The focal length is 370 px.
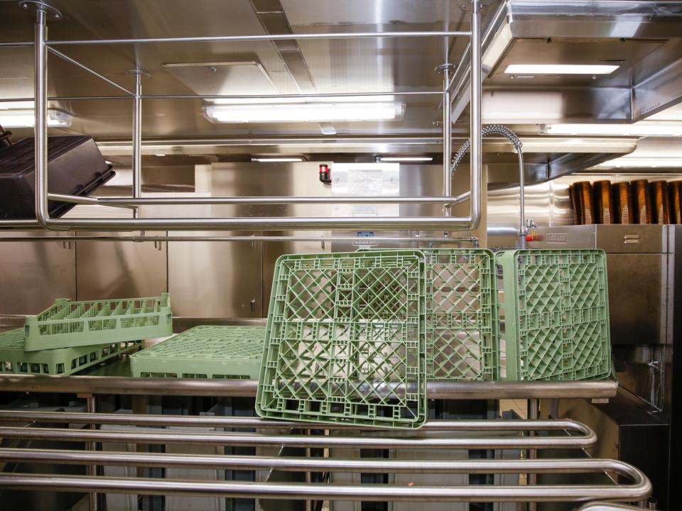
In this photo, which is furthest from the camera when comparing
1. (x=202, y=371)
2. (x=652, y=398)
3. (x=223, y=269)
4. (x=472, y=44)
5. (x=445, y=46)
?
(x=223, y=269)

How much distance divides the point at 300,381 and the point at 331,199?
1.49 feet

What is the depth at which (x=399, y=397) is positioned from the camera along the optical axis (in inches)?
30.3

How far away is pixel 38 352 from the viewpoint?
980mm

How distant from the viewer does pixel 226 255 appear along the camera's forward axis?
339 centimetres

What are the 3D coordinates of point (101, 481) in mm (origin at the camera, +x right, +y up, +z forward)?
(-407, -384, 630)

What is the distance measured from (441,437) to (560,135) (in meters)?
2.29

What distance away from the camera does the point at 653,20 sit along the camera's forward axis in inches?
41.6

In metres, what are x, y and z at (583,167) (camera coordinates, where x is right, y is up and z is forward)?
(2.01, 0.73, 3.08)

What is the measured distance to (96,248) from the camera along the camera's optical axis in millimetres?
3387

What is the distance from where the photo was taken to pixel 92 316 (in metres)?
1.19

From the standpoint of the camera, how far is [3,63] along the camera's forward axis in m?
1.56

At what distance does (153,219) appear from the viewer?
2.61 ft

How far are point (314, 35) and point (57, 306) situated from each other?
44.4 inches

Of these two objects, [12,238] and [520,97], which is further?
[520,97]

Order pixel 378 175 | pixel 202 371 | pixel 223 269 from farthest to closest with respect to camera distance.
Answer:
pixel 223 269 → pixel 378 175 → pixel 202 371

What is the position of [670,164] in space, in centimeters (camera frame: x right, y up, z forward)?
(272, 75, 307)

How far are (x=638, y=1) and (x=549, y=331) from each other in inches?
37.7

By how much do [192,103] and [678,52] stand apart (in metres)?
2.21

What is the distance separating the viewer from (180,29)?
135 cm

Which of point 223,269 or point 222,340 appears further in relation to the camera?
point 223,269

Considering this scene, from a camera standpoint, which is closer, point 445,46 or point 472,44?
point 472,44

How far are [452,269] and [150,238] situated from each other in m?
1.27
